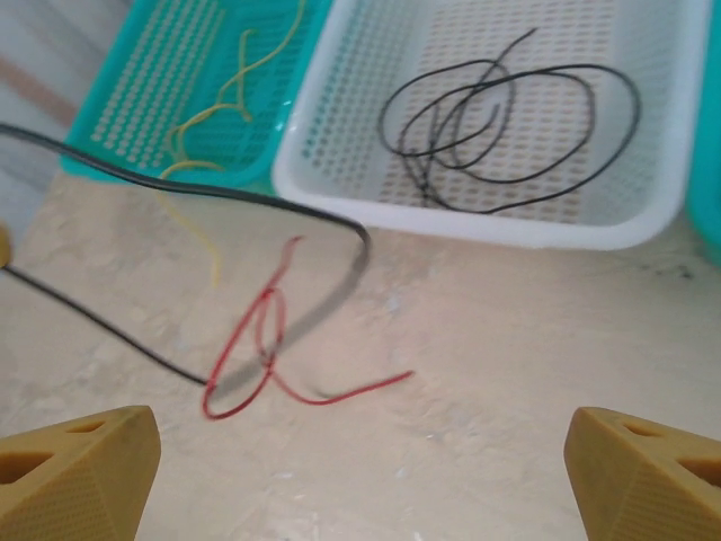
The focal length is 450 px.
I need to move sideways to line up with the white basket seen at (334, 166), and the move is 25 millimeters left.
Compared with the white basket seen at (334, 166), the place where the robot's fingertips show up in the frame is lower.
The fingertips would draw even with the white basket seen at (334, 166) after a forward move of 310 millimeters.
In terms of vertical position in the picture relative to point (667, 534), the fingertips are further up.
